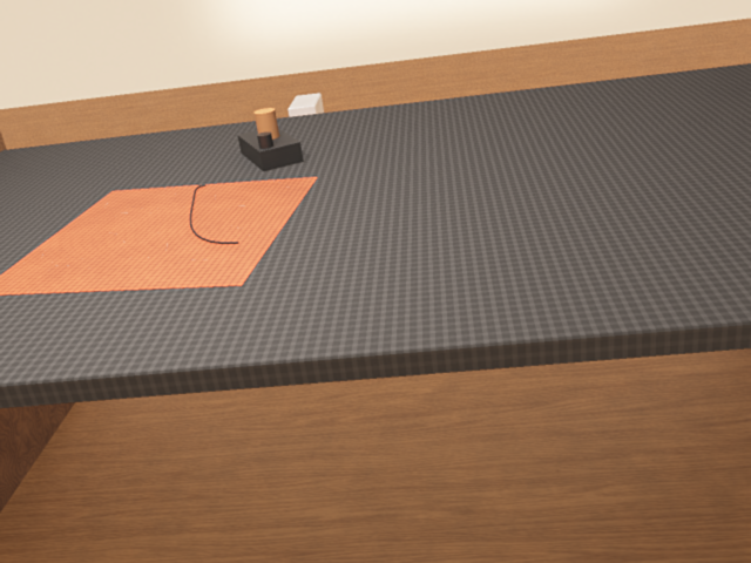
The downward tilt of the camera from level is 26°.
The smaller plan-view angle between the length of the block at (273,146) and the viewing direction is 21°.
